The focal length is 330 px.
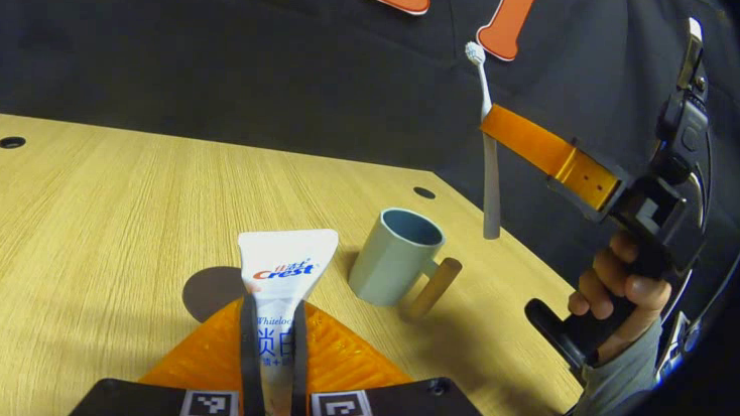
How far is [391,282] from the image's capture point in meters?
0.348

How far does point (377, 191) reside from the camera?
65.8cm

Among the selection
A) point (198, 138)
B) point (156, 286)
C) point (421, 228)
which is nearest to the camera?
point (156, 286)

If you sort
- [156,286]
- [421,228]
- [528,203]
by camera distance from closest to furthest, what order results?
[156,286], [421,228], [528,203]

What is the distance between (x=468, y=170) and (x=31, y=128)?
3.675 ft

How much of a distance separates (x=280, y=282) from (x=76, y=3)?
56.5cm

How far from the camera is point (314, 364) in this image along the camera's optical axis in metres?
0.092

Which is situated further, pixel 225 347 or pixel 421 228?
pixel 421 228

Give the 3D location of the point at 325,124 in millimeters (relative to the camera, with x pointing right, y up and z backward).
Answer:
(-90, 200, -654)

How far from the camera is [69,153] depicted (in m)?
0.331

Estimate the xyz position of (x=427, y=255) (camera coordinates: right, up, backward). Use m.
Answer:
(0.061, -0.055, -0.327)

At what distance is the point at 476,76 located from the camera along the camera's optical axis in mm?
723

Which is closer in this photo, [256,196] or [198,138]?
[256,196]

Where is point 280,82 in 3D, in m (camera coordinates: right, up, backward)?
(-0.156, 0.264, -0.536)

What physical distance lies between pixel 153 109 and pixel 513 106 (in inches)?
34.08

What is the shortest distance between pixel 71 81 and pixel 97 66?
64 mm

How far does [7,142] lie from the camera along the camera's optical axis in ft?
0.846

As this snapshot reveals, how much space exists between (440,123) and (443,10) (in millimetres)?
326

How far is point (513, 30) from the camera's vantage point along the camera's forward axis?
2.153 ft

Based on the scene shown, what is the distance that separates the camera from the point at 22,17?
7.37 inches

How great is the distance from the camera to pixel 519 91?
77.5 centimetres

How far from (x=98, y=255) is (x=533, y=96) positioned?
0.985m

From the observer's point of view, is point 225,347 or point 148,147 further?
point 148,147
